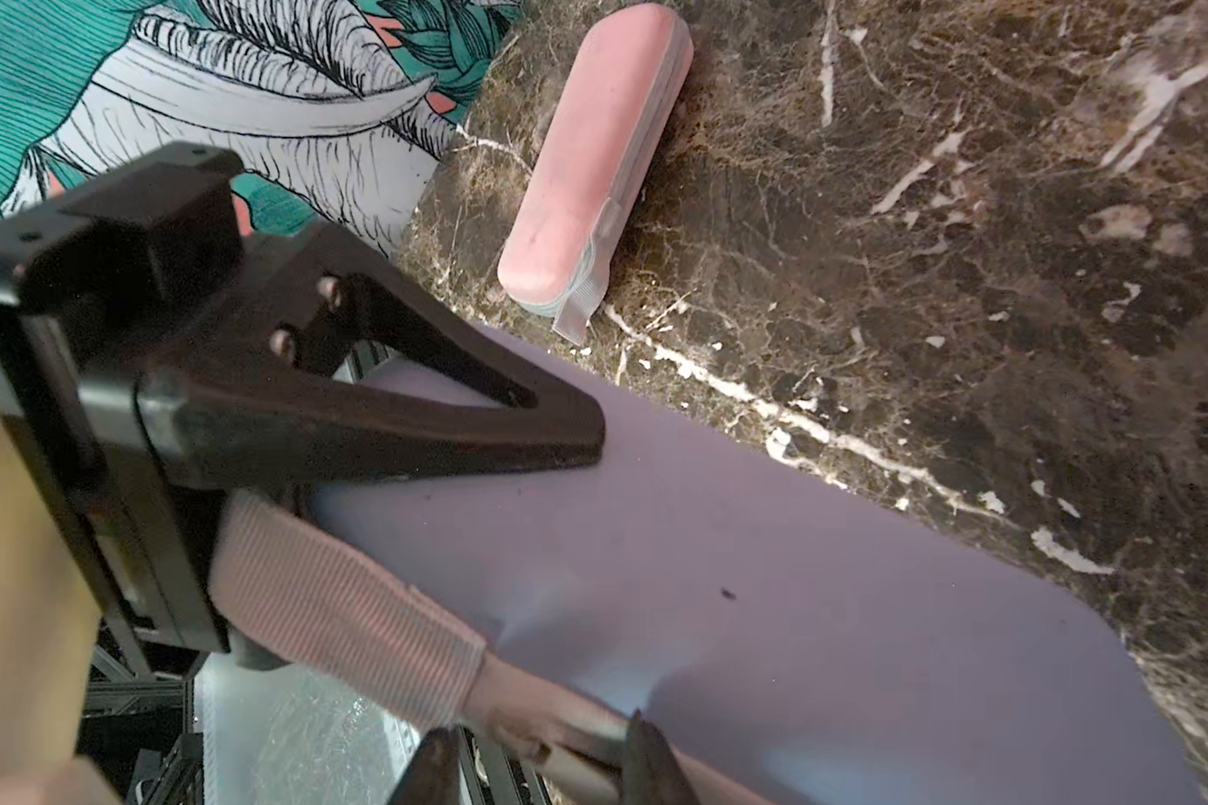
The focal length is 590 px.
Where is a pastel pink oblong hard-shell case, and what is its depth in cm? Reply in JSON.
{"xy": [628, 72], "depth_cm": 33.5}
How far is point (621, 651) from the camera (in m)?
0.097
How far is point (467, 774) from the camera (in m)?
0.362
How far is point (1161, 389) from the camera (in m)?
0.178
